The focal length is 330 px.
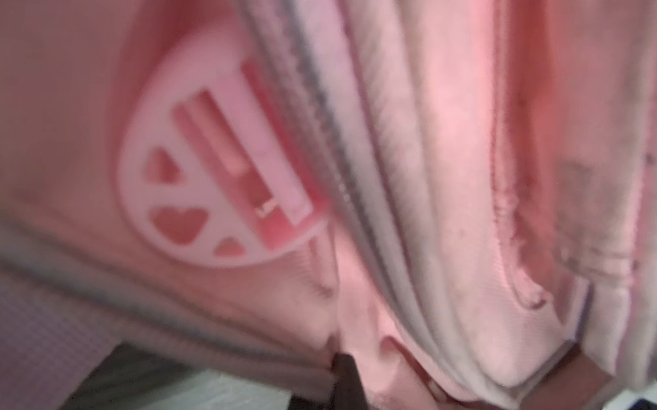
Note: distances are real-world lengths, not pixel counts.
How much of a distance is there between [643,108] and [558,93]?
0.012 meters

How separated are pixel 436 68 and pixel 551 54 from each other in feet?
0.071

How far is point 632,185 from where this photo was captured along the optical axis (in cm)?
6.2

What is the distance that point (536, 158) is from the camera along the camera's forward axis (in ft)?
0.218

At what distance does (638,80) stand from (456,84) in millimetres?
28

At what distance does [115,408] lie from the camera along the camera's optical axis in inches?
3.26

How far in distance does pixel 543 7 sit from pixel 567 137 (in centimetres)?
2.2

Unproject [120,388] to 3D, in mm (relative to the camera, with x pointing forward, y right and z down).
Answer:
(82, -51, 42)

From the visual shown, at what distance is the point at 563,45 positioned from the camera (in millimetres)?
54

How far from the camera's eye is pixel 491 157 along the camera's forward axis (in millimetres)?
66

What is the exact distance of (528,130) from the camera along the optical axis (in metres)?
0.064

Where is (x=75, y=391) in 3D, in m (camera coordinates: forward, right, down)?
(0.076, -0.057, 0.039)

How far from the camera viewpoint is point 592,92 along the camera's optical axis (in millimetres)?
56

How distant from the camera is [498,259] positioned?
8.2cm

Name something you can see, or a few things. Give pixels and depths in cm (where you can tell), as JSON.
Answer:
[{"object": "round rubbery badge", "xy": [206, 180]}, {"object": "bag", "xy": [453, 109], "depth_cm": 5.5}]
